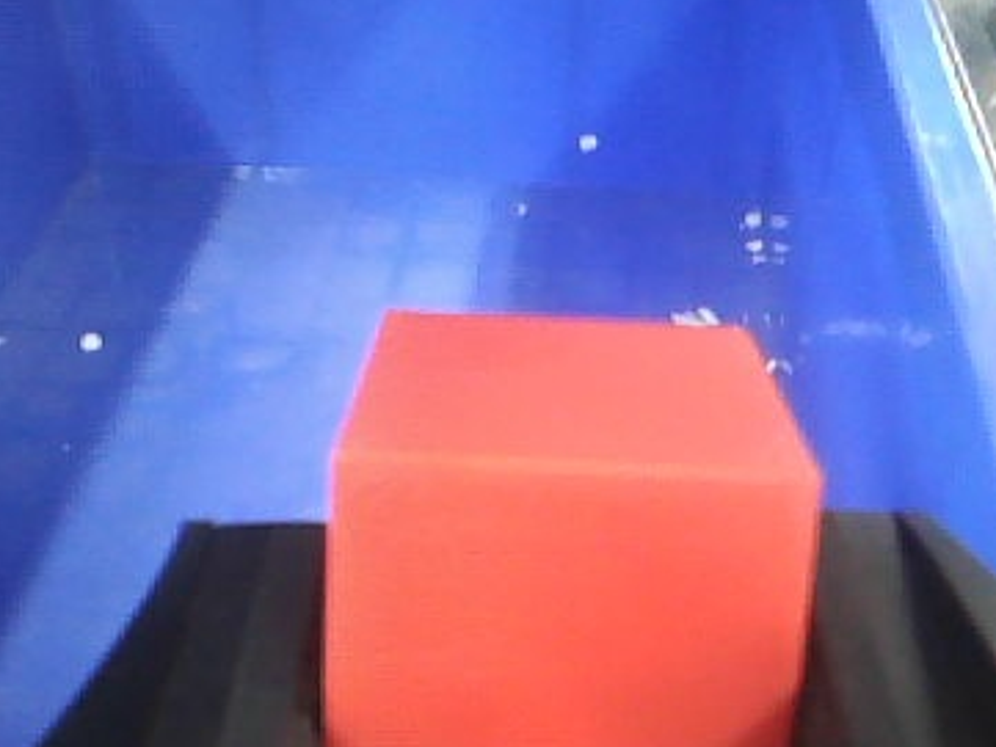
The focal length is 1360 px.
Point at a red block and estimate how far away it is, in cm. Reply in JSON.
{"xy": [569, 594], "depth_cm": 9.8}
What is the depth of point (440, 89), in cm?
59.4
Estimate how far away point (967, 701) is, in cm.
8.8
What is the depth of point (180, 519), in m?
0.45
